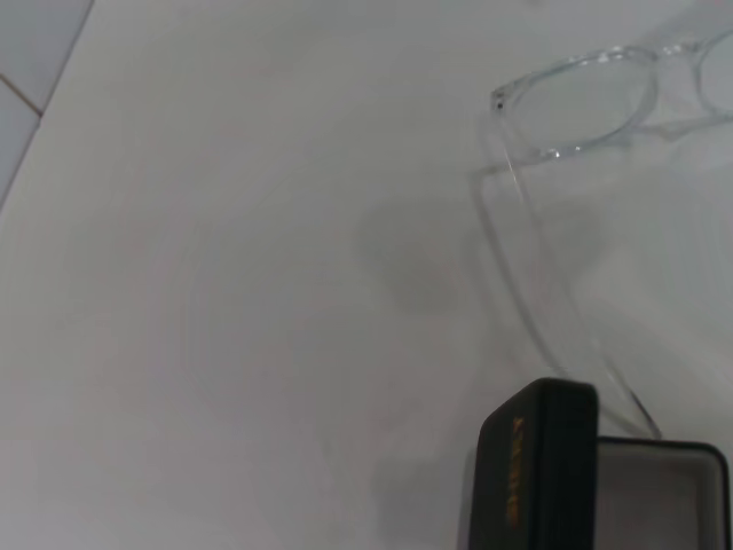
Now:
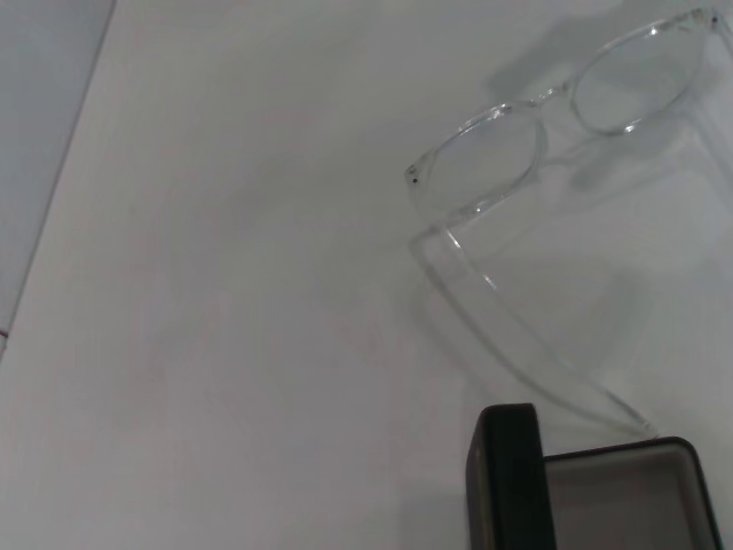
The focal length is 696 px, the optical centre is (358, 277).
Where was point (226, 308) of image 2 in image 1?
[278, 121]
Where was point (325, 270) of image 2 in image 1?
[387, 97]
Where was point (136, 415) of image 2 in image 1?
[175, 209]
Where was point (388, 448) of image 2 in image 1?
[431, 264]
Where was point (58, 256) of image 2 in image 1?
[102, 51]
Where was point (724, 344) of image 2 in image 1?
out of view
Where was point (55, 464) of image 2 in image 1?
[86, 244]
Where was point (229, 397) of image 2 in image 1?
[273, 202]
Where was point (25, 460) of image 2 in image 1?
[54, 237]
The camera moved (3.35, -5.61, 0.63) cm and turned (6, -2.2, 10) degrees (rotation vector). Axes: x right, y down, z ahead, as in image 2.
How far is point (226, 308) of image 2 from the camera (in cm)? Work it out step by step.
In image 1: (278, 121)
Lens distortion: small
Corrected for the turn = (278, 121) rotated by (-6, 2.2, -10) degrees = (287, 210)
Parallax in y = 210 - 308 = -98 px
Pixels from centre = 210 - 277 = -67 px
Depth = (focal length · move down - pixels from centre · move ahead) / parallax = (696 · (-5.61) - (-67) · 0.63) / (-98) = (-3904.56 - (-42.21)) / (-98) = -3862.35 / (-98) = 39.4 cm
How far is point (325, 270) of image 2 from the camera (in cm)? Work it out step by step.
In image 1: (387, 97)
Lens distortion: small
Corrected for the turn = (387, 97) rotated by (-6, 2.2, -10) degrees = (388, 168)
Parallax in y = 168 - 270 = -102 px
Pixels from centre = 168 - 277 = -109 px
Depth = (focal length · move down - pixels from centre · move ahead) / parallax = (696 · (-5.61) - (-109) · 0.63) / (-102) = (-3904.56 - (-68.67)) / (-102) = -3835.89 / (-102) = 37.6 cm
